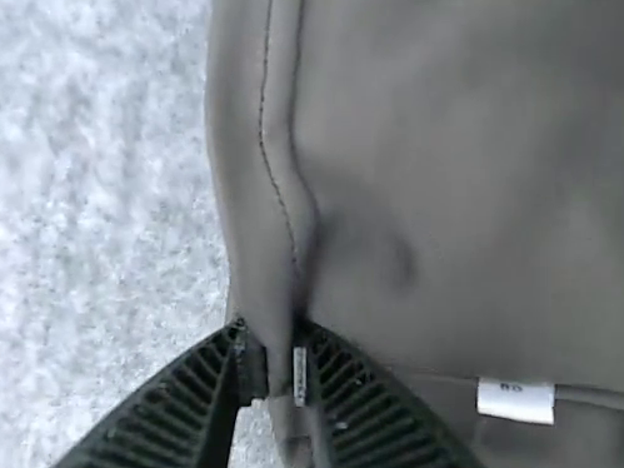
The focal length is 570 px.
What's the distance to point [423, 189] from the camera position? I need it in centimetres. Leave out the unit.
13
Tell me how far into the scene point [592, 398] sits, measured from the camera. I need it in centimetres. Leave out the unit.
14
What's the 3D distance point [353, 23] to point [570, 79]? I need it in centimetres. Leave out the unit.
5
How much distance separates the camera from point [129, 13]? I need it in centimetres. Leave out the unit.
12
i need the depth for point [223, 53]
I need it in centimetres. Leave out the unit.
12
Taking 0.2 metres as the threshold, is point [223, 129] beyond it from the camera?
No
